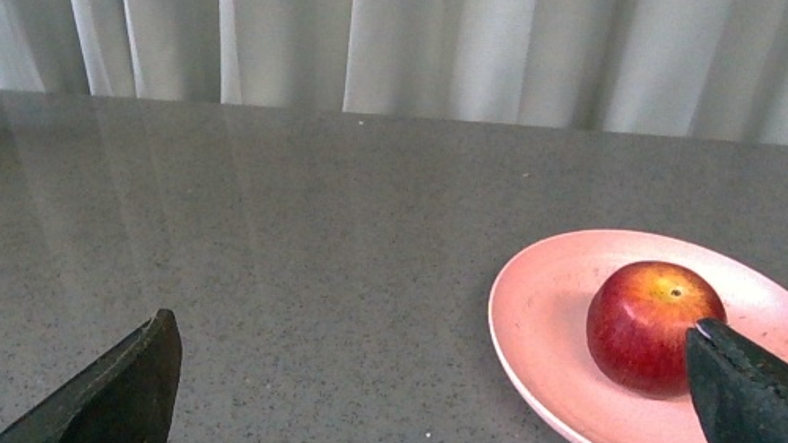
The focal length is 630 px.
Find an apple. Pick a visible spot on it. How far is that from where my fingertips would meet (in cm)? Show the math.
Where the fingertips would meet: pixel (424, 337), depth: about 10.2 cm
Apple: pixel (653, 322), depth: about 35.5 cm
Ahead = object depth - fingertip depth = 35.5 - 10.2 = 25.3 cm
Right of the fingertips: about 15.2 cm
Down from the fingertips: about 4.6 cm
Distance = sqrt(ahead^2 + right^2 + down^2) = sqrt(25.3^2 + 15.2^2 + 4.6^2) = 29.9 cm
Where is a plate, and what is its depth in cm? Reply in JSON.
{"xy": [544, 339], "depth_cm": 42.7}
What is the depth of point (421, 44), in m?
0.717
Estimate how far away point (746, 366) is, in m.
0.085
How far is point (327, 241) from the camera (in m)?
0.532
